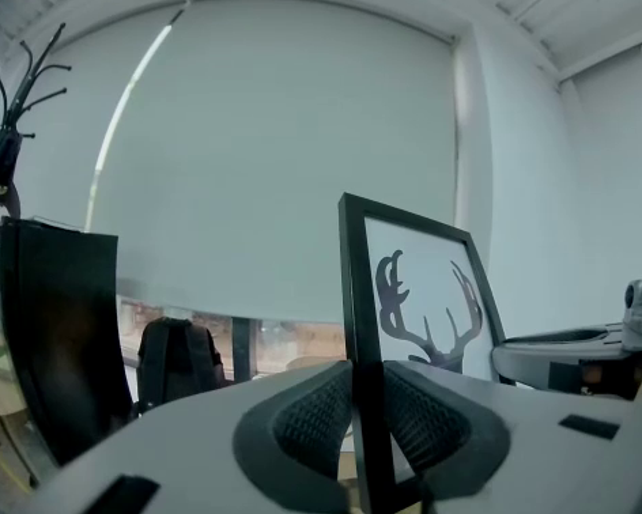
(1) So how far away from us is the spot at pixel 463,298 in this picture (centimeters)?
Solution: Around 13.5 cm.
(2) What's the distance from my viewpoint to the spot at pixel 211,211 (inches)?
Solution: Its depth is about 29.2 in.
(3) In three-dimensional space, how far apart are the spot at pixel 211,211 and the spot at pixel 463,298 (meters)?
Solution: Close to 0.825 m.
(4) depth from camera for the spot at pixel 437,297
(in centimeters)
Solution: Roughly 13.2 cm from the viewpoint.
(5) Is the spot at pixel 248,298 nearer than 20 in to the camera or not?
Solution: No.
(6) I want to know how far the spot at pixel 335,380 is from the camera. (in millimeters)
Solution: That's 89 mm.
